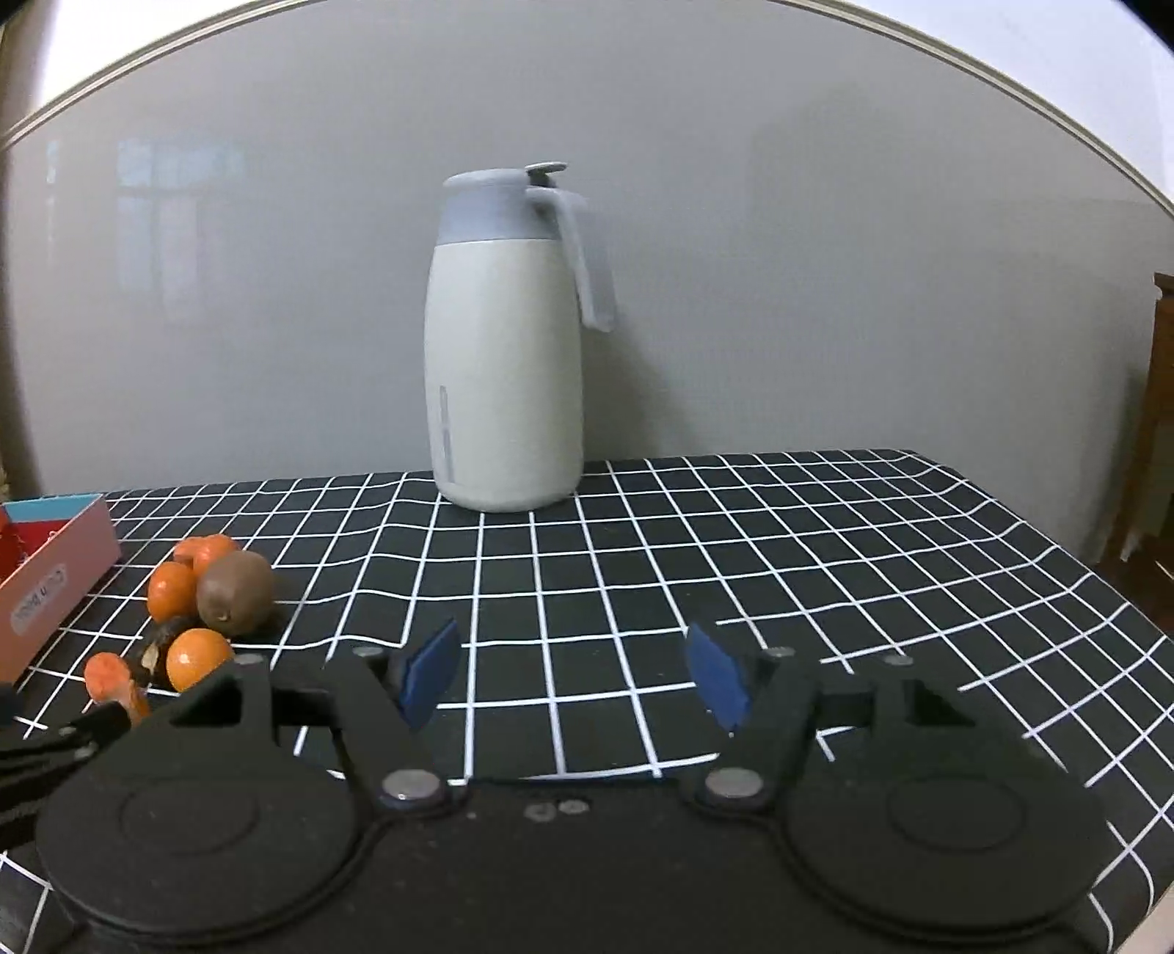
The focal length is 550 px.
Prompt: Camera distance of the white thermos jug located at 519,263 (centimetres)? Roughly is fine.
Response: Estimated at 37 cm.

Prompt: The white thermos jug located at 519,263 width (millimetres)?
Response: Close to 121 mm.

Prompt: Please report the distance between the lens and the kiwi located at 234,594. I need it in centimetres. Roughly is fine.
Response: Somewhere near 27 cm.

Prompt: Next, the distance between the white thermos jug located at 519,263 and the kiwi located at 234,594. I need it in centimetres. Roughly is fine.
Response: They're about 29 cm apart.

